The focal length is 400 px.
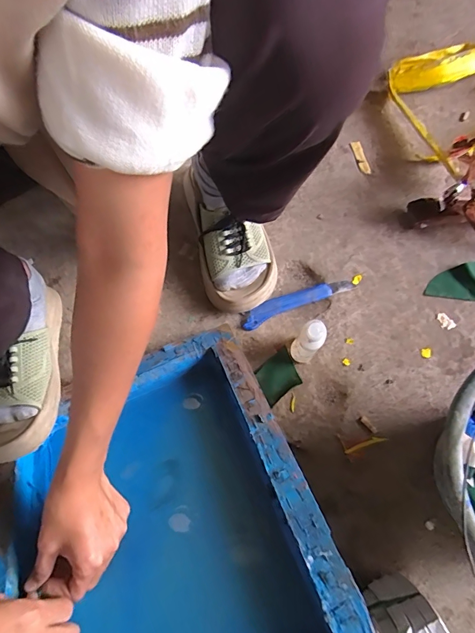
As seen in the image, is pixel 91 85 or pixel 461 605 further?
pixel 461 605

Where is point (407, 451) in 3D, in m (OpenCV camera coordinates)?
(0.213, 0.170, 0.505)

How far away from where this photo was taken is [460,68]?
67.0 centimetres

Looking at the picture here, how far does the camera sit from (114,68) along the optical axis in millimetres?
170

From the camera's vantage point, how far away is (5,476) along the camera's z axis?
43.1 centimetres

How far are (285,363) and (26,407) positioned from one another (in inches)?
12.44

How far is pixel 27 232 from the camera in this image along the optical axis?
0.616 metres

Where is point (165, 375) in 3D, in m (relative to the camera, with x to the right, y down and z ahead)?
(-0.091, 0.074, 0.510)

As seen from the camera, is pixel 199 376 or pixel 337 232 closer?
pixel 199 376

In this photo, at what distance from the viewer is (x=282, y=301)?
1.850 feet

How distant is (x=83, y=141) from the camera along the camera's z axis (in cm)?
19.1

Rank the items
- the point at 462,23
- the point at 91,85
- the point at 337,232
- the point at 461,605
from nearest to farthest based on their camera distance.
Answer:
the point at 91,85, the point at 461,605, the point at 337,232, the point at 462,23

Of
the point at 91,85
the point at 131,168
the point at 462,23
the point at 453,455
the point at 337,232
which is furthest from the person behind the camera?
the point at 462,23

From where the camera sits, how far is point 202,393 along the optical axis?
491 millimetres

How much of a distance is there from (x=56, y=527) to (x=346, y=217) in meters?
0.536

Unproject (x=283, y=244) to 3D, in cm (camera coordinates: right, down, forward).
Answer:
(6.9, -10.9, 60.9)

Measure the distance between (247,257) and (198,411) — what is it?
209 mm

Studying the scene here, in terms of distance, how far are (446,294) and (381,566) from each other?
1.184 ft

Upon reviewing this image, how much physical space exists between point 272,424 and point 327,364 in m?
0.160

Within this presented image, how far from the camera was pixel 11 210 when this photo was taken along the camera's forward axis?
62.0 cm

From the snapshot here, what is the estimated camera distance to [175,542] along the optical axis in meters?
0.388

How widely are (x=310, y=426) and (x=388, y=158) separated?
0.455 meters

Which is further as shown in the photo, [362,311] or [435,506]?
[362,311]
